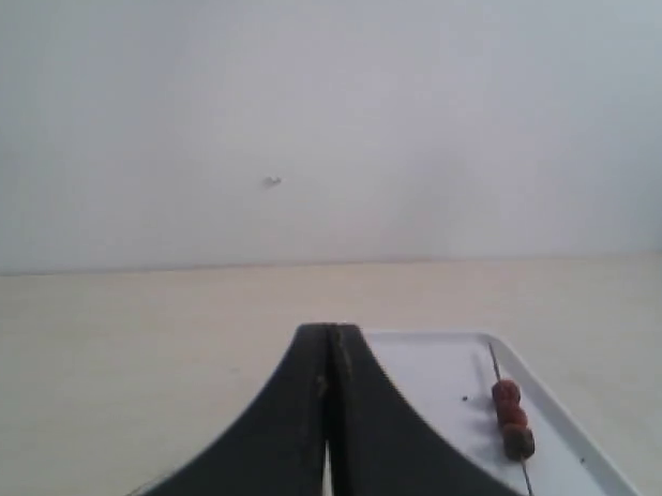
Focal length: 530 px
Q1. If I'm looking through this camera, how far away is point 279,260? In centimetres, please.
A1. 73.7 cm

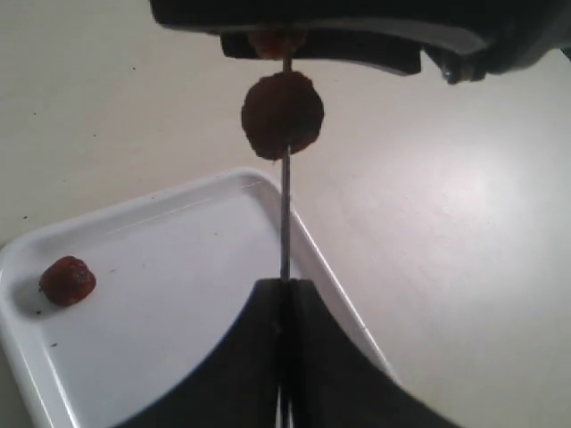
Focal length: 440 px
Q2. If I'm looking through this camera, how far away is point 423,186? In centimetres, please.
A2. 43.1 cm

